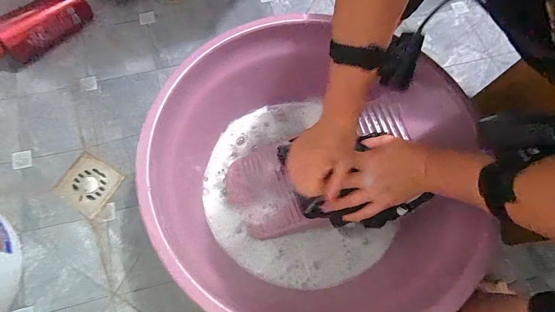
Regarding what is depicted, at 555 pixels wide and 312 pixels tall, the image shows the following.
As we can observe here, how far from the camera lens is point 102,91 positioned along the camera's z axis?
64.0 cm

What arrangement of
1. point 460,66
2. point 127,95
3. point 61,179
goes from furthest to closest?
point 460,66 → point 127,95 → point 61,179

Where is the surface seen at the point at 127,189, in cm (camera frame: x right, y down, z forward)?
(-28.7, 6.4, 57.9)

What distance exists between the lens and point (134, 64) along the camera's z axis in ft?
2.194

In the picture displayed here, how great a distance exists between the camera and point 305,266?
528 mm

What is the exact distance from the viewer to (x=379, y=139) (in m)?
0.482

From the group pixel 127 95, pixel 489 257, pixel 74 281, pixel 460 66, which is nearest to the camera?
pixel 489 257

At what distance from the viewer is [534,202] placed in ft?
1.045

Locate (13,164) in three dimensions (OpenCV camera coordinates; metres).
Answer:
(-0.510, 0.017, 0.564)

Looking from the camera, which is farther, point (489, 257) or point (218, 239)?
point (218, 239)

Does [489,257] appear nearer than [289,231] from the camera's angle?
Yes

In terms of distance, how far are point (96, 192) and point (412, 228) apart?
56.9cm

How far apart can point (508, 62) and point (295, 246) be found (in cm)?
61.6

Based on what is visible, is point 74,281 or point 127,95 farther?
point 127,95

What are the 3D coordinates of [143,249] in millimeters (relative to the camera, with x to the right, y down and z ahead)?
(-236, 165, 535)

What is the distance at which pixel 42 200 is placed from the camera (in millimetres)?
554

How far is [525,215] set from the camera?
32.1 cm

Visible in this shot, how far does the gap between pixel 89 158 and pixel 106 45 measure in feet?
0.860

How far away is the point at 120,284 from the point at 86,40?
528 millimetres

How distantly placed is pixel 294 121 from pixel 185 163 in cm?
22.9

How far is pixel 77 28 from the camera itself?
26.95 inches

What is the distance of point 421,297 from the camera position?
0.416 m

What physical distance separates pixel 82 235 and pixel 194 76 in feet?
1.143
